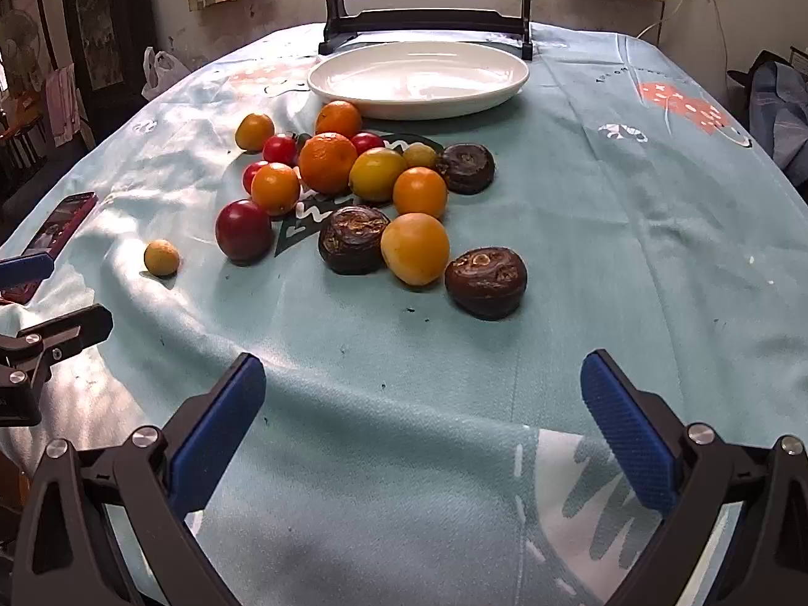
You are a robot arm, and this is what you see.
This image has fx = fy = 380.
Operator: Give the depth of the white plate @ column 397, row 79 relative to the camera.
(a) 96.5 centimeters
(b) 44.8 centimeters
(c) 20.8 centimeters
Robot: (b)
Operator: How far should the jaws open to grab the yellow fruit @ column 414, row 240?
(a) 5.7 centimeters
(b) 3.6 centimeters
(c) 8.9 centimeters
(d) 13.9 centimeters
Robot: (b)
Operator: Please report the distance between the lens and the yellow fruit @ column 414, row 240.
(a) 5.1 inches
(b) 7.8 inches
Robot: (b)
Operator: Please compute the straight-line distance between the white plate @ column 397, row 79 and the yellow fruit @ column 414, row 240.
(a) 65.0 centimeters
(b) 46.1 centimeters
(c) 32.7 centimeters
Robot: (c)
